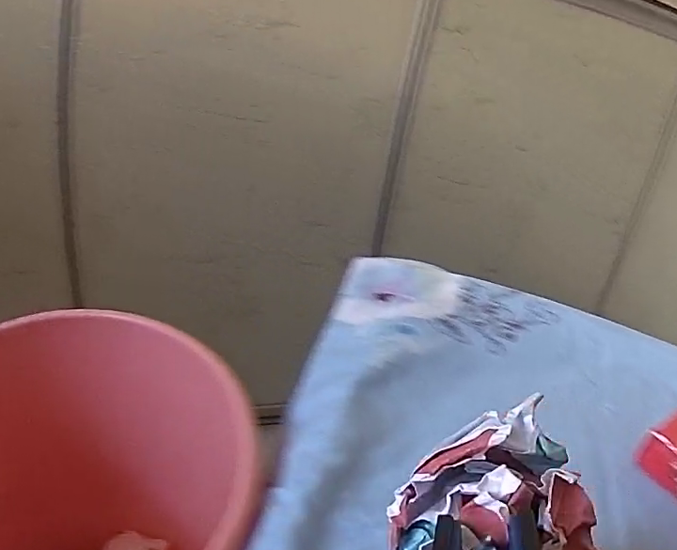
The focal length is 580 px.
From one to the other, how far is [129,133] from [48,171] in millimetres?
106

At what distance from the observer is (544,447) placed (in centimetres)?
12.6

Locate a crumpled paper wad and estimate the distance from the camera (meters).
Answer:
[501, 492], 0.114 meters

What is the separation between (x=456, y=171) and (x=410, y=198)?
0.067m

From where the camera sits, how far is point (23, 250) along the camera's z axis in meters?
0.644

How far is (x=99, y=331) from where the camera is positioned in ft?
1.051

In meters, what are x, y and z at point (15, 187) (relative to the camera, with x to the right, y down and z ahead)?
(-0.385, -0.118, 0.605)

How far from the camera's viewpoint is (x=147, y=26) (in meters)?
0.557

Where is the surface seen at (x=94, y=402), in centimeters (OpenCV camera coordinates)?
(-15.6, 7.1, 33.5)

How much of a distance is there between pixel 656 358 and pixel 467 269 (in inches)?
18.10

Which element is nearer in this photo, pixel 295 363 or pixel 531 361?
pixel 531 361

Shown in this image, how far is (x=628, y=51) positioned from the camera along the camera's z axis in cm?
65.3

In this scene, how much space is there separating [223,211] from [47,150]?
0.229m

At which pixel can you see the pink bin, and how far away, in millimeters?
(50, 492), 346 millimeters

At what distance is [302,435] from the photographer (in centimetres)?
26.4

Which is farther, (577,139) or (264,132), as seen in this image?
(577,139)

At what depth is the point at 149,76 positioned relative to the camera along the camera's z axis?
1.920ft

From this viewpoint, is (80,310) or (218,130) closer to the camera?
(80,310)

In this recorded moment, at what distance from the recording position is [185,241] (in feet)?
2.270
